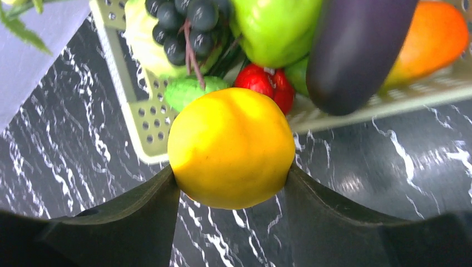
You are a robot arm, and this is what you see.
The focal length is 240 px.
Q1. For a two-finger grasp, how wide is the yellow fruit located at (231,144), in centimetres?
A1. 6.7

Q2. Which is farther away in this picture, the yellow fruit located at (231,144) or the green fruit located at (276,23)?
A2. green fruit

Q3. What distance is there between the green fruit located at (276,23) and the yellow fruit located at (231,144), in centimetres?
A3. 8.6

